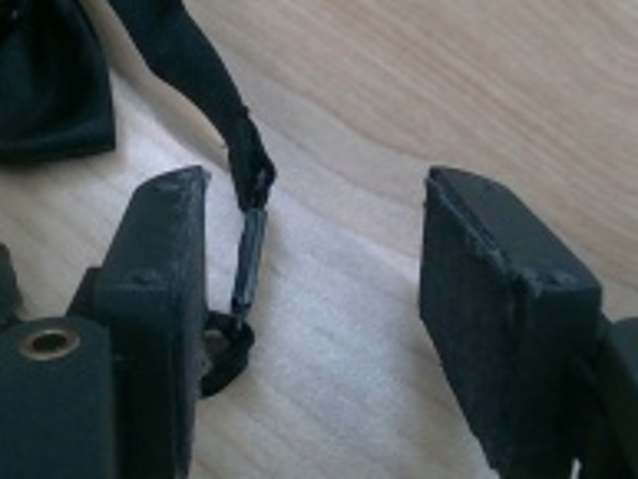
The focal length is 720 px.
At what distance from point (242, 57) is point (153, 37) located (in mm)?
22

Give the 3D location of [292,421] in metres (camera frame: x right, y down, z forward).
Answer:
(-0.004, 0.028, 0.114)

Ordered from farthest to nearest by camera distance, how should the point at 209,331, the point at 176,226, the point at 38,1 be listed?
the point at 38,1 → the point at 209,331 → the point at 176,226

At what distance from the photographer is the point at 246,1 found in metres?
0.15

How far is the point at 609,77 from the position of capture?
0.461 feet

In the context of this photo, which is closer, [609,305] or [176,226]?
[176,226]

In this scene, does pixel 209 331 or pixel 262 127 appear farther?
pixel 262 127

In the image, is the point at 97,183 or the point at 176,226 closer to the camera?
the point at 176,226

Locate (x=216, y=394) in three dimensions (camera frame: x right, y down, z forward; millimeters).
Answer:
(-17, 25, 115)

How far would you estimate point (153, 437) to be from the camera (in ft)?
0.24

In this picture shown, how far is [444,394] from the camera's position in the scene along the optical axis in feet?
0.38

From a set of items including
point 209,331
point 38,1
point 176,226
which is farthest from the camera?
point 38,1

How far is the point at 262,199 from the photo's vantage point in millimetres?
123

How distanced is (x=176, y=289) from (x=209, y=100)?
6.0 cm

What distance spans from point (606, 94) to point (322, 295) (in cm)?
6.7

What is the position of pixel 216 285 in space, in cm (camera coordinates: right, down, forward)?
(-1.8, 0.8, 12.3)

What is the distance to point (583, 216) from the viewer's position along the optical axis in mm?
128

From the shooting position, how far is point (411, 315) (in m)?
0.12

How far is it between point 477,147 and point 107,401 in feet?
0.30

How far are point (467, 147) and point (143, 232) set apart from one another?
0.239 ft

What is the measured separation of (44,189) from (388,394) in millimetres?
72

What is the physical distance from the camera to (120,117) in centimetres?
13.8

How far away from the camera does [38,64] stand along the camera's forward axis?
0.429 ft
